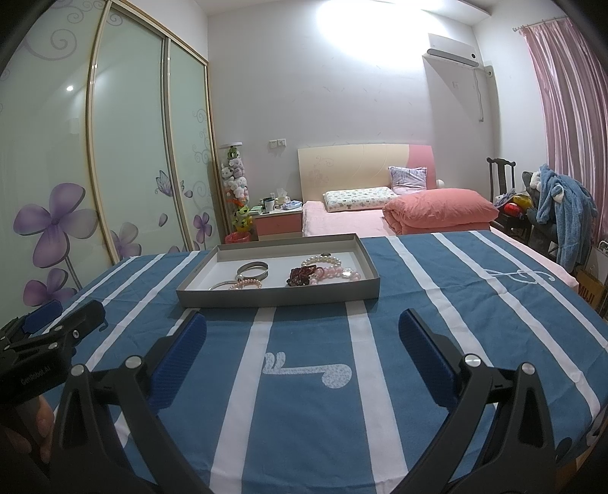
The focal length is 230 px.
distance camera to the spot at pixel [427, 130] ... 6.8 ft
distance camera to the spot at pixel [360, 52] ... 5.8 ft
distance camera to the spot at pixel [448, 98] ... 6.2 ft
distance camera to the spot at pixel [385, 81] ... 6.2 ft
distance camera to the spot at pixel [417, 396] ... 0.6 ft
